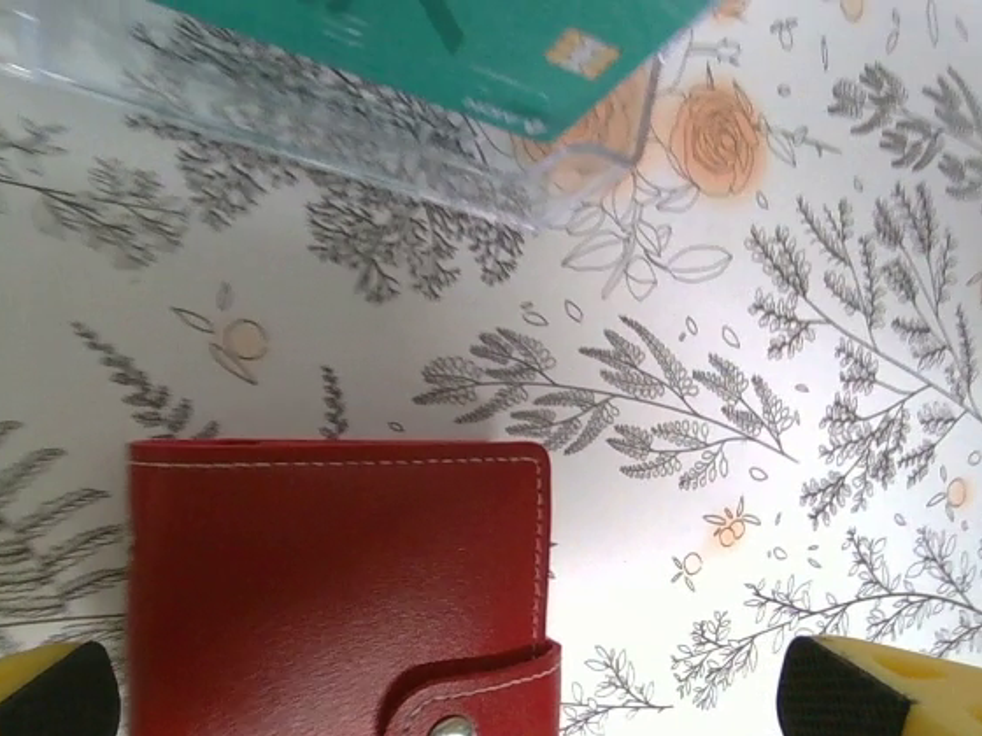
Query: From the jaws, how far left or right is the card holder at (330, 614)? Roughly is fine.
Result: Left by 19 mm.
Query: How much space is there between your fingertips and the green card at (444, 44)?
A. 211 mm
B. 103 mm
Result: B.
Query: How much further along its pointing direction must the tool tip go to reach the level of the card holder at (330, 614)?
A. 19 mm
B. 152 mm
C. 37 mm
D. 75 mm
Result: A.
